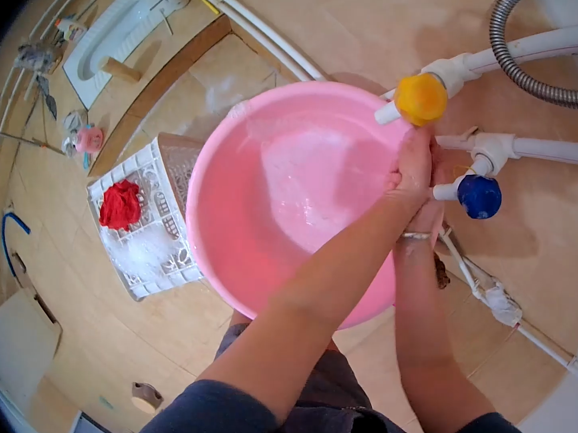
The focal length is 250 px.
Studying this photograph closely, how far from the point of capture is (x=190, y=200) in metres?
0.333

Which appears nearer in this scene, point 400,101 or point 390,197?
point 400,101

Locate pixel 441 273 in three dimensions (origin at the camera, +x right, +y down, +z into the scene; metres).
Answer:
(0.522, 0.198, 0.713)

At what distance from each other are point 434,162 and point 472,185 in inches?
4.15

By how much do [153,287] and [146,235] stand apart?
0.448ft

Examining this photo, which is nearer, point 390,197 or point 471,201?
point 471,201

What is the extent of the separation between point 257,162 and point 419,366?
16.89 inches

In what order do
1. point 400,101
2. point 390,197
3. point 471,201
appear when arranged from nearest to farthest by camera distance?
point 400,101, point 471,201, point 390,197

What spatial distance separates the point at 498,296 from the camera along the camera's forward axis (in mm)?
510

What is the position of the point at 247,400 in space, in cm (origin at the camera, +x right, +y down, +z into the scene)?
(-3.5, 12.6, 13.4)

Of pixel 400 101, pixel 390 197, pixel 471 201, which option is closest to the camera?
pixel 400 101

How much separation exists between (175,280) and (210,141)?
14.21 inches

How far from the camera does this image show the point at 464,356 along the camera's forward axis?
85.6 centimetres

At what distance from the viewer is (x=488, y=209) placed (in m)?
0.164

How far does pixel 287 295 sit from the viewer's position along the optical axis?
220mm

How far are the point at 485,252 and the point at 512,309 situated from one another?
0.228m

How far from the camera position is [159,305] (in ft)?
3.571

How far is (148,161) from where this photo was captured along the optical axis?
457 millimetres

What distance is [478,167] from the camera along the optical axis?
198mm

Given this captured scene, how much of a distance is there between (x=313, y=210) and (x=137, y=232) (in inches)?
15.81

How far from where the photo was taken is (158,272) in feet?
1.632

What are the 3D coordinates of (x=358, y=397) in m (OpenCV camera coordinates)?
(0.125, 0.366, 0.384)
